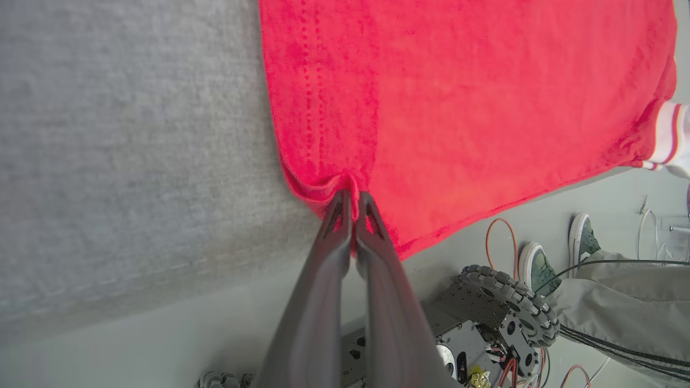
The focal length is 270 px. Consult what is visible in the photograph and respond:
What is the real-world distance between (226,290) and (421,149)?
0.105 m

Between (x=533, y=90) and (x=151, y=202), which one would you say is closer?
(x=151, y=202)

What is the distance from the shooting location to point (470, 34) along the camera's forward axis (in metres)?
0.126

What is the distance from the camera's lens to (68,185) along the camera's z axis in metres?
0.061

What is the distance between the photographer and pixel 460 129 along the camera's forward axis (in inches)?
5.48

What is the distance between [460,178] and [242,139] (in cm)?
11.9

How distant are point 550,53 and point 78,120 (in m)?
0.228

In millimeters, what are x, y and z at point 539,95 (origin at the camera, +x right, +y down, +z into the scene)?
(126, -59, 166)

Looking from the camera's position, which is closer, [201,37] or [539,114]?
[201,37]

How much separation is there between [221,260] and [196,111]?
0.050 metres

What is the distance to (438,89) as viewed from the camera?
126 mm

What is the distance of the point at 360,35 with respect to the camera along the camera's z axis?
10.0 cm

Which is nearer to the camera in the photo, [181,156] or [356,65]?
[181,156]

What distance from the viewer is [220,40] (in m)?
0.071

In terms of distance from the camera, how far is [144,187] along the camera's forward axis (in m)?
0.070

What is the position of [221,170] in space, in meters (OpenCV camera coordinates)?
(-0.037, -0.005, 0.081)

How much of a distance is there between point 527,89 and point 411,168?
0.098 meters

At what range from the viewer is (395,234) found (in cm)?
13.4

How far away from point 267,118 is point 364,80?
0.044m

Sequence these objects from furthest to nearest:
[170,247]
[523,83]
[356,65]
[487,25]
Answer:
1. [523,83]
2. [487,25]
3. [356,65]
4. [170,247]

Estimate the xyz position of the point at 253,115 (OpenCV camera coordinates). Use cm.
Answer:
(-2.9, -2.3, 8.3)

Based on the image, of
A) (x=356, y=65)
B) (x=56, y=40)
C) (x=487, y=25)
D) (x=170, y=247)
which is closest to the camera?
(x=56, y=40)

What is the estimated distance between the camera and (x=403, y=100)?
0.118 m
